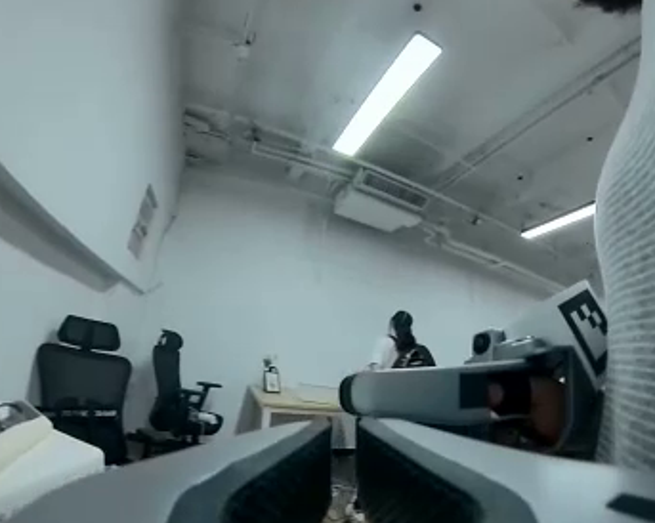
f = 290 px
Depth to point (182,31), please.
[1] 5 ft
[2] 1 ft
[3] 2 ft
[4] 3 ft
1
Which is the far one, point (411,239) or point (296,315)?
[1] point (411,239)
[2] point (296,315)
1
Estimate depth: point (455,352).
[1] 12 ft
[2] 6 ft
1
Tell me the distance between point (296,315) and point (411,239).
[1] 18 ft
[2] 6 ft
[3] 9 ft
[4] 13 ft
2
how far is it point (274,228) to point (497,260)
[1] 10 ft
[2] 7 ft
1
From the viewpoint of this shot, is point (497,260) under 6 ft away?
[1] Yes
[2] No
2
